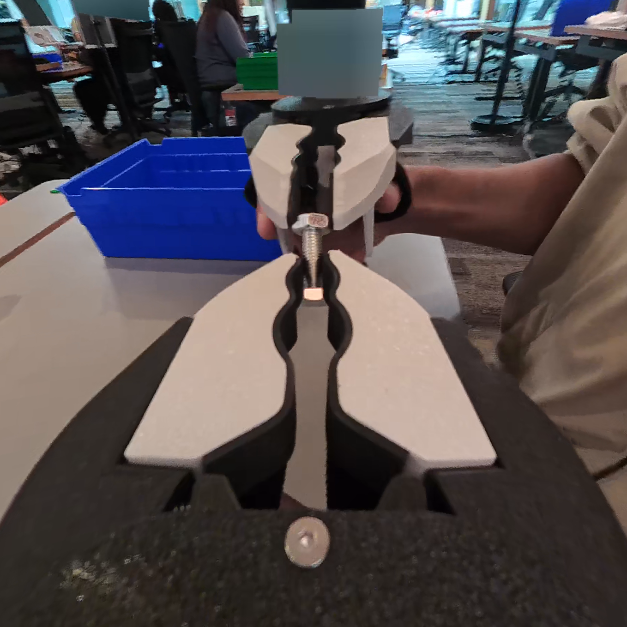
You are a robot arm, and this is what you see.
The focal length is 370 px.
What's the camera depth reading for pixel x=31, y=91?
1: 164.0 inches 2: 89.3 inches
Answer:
2
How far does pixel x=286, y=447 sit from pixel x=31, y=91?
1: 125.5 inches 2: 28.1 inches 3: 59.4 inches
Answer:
1
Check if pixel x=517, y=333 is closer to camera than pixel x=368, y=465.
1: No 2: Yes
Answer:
1
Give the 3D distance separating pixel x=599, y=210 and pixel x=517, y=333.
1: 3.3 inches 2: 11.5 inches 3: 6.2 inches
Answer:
3
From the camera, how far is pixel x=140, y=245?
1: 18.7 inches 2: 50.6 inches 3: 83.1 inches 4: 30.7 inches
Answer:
1
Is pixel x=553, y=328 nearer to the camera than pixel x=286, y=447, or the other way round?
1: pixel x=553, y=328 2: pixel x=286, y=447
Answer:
2
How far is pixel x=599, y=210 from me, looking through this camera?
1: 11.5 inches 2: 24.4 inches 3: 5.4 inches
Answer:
1
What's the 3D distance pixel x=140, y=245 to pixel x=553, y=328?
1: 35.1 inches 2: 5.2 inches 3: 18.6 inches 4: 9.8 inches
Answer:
3
